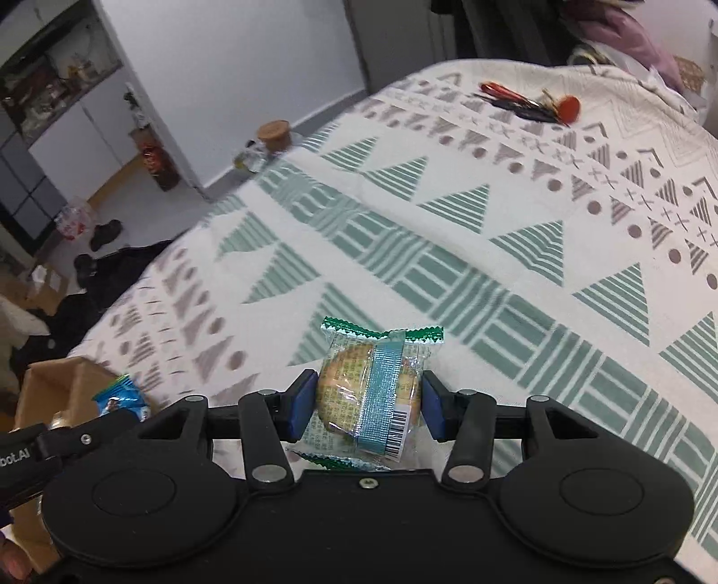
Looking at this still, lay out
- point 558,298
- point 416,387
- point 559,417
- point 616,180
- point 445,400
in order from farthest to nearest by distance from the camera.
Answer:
point 616,180 > point 558,298 > point 416,387 > point 445,400 > point 559,417

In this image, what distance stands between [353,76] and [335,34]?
9.39 inches

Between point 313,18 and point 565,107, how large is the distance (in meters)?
1.249

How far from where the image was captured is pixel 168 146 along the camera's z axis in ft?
3.688

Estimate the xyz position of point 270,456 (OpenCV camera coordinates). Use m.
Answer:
(-0.020, 0.033, 0.062)

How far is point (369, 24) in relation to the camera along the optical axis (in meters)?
1.086

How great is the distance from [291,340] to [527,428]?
208 mm

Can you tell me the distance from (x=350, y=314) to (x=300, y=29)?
4.495 ft

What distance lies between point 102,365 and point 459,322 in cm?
38.8

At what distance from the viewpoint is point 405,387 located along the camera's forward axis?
123 mm

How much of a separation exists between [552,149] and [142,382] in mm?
506

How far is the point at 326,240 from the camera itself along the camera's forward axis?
313 millimetres

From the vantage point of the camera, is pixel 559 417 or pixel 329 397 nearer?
pixel 559 417

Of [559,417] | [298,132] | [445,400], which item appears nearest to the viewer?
[559,417]

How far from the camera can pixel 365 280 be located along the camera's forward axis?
27.5 cm

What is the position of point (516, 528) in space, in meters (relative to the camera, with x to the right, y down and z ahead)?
(0.023, 0.037, 0.040)

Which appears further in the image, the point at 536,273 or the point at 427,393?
the point at 536,273

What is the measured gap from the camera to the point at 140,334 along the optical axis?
1.011 feet

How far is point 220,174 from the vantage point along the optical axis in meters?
1.218

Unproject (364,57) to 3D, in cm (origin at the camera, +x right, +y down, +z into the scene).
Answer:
(-1.8, -110.4, 127.6)

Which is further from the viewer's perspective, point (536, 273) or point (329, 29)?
point (329, 29)

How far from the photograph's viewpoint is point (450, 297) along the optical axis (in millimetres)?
245

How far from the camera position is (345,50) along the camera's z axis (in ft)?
3.997
